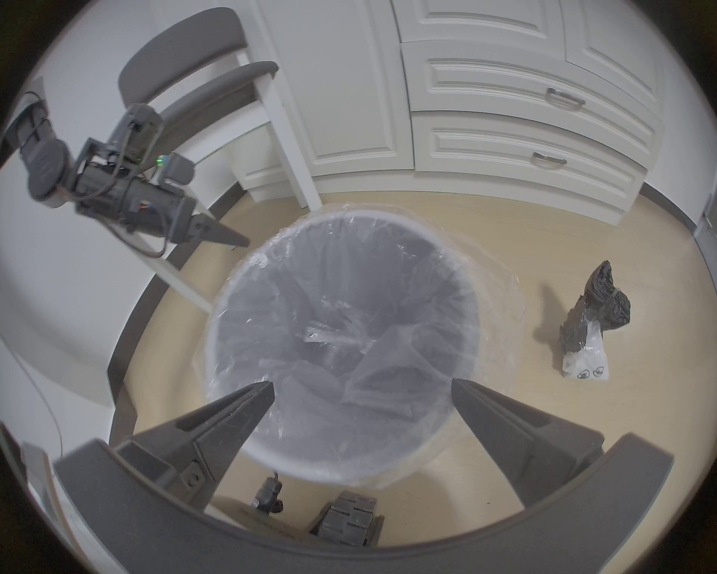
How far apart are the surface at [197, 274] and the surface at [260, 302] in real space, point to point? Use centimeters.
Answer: 72.1 centimeters
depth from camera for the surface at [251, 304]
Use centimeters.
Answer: 20.4 centimeters
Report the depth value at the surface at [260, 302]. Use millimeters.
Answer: 215 millimeters
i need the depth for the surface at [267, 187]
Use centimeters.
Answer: 78.5 centimeters
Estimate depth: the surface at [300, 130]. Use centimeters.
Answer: 51.4 centimeters
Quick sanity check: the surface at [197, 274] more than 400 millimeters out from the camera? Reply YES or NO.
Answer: YES
